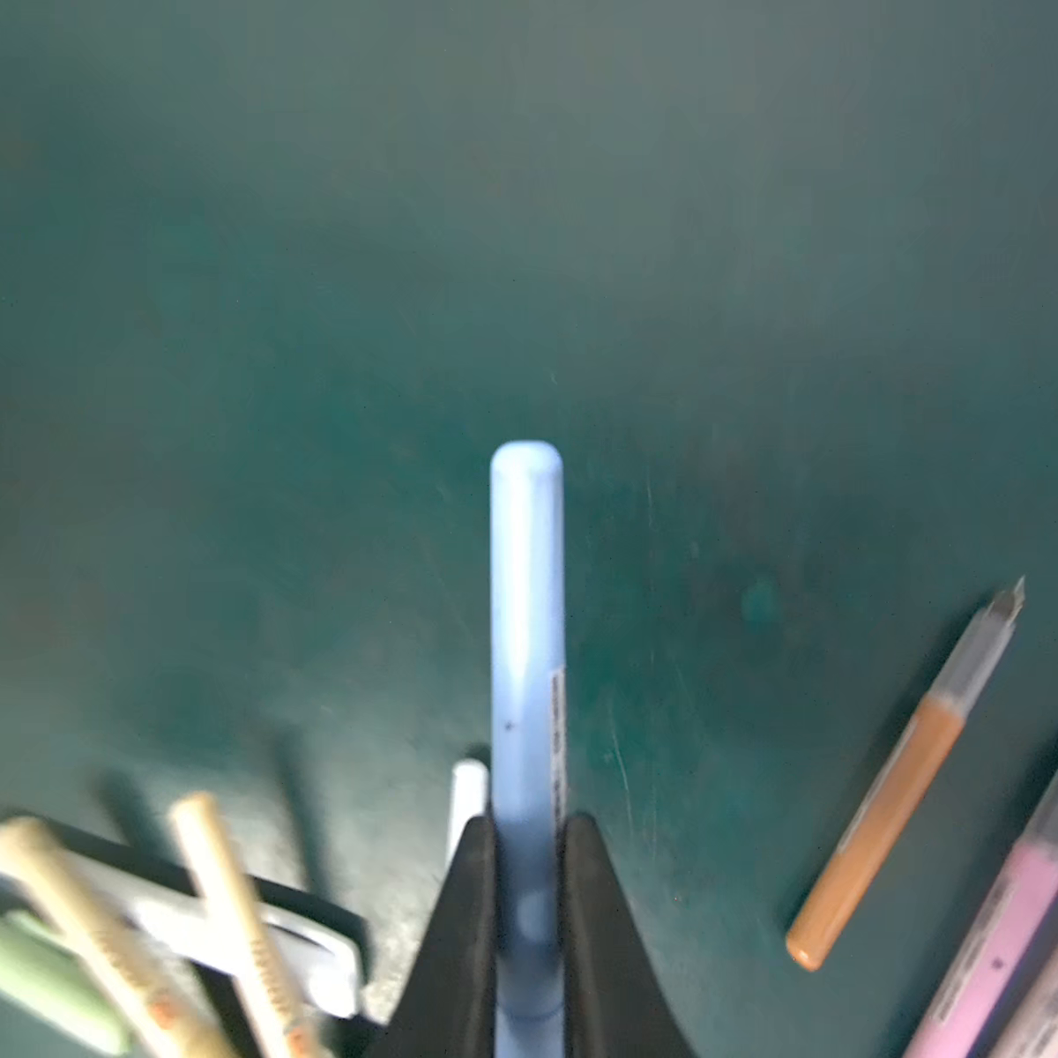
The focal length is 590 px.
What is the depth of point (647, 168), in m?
0.222
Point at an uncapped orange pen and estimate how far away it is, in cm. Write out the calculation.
Pixel: (891, 796)
Edge pixels: (796, 962), (1021, 579)
Span in the image = sqrt((1021 - 796)^2 + (962 - 579)^2) = 444 px
Actual span ≈ 12.7 cm
Distance = focal length * actual span / span in the image = 590 * 12.7 / 444 = 16.9 cm
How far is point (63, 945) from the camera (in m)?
0.183
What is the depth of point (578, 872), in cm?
7.7
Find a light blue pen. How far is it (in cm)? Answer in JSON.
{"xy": [525, 622], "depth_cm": 7.9}
